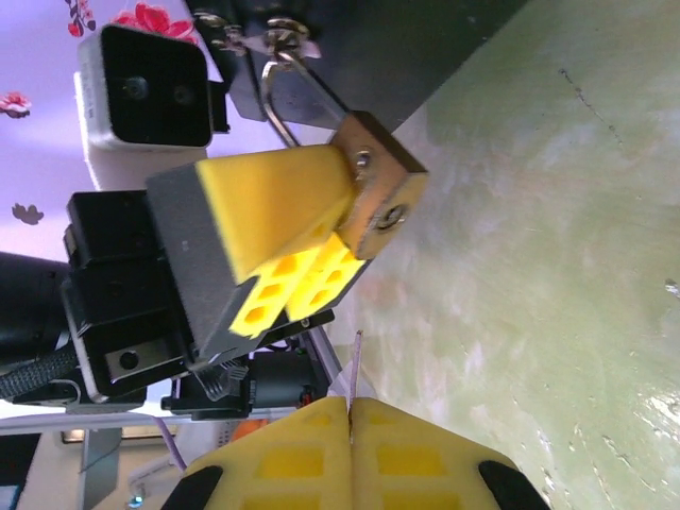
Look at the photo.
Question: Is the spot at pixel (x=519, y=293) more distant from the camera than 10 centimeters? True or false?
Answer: True

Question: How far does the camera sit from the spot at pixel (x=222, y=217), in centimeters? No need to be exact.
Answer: 10 centimeters

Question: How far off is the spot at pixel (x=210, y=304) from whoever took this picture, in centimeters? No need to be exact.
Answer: 11 centimeters

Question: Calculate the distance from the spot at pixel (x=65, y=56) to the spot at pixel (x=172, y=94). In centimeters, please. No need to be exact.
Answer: 60 centimeters

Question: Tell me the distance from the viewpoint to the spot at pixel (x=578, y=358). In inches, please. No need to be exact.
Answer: 5 inches

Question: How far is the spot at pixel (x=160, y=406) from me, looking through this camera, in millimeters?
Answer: 390 millimeters

